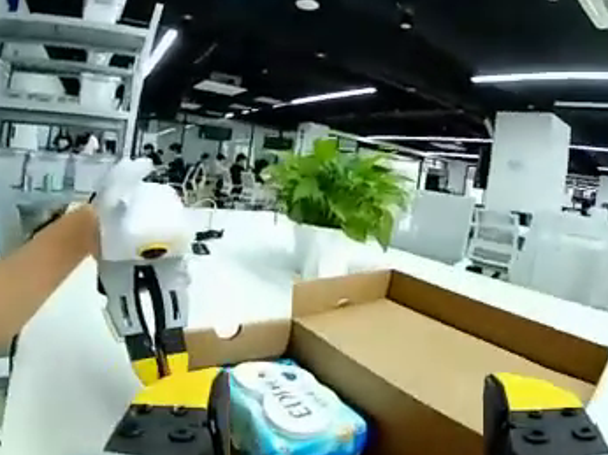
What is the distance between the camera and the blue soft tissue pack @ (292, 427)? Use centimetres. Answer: Approximately 23.9 cm.
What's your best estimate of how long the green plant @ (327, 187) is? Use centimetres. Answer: Approximately 33.6 cm.
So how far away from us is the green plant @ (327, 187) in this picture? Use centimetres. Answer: Approximately 84.0 cm.
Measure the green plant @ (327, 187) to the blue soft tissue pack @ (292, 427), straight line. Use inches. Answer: Approximately 25.1 in.
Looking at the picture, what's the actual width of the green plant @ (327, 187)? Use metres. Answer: Approximately 0.175 m.
